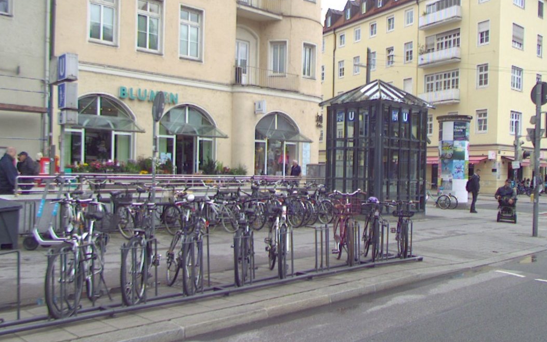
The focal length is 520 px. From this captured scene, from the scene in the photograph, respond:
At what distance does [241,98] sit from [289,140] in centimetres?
352

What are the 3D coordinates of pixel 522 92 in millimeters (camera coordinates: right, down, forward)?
(21151, -6401, 43664)

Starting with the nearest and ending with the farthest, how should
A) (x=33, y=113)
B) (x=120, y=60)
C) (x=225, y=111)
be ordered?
1. (x=33, y=113)
2. (x=120, y=60)
3. (x=225, y=111)

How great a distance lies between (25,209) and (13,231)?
485 millimetres

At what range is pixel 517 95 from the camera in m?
43.3

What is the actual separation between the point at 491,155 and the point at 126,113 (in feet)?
101

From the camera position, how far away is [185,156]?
25793mm

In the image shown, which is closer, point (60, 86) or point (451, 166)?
point (60, 86)

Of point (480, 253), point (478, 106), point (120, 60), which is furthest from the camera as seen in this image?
point (478, 106)

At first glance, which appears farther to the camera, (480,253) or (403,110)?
(403,110)

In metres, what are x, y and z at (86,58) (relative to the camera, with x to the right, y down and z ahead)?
(-7.14, -4.11, 19.78)

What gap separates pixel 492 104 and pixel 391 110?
30.7 metres

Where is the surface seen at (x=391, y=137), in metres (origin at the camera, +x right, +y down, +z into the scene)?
(3.46, -0.94, 15.12)

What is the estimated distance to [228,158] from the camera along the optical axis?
24.1 m

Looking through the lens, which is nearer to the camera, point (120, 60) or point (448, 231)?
point (448, 231)

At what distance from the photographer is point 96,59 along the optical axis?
65.8ft

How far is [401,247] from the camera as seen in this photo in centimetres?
871

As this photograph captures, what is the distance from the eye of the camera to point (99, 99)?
2033cm

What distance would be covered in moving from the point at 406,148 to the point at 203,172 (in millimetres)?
10386

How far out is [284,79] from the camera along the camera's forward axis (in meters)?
26.0

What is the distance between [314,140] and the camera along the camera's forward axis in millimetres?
26888

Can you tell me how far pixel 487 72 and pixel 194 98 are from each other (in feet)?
117

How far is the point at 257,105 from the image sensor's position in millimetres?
24234
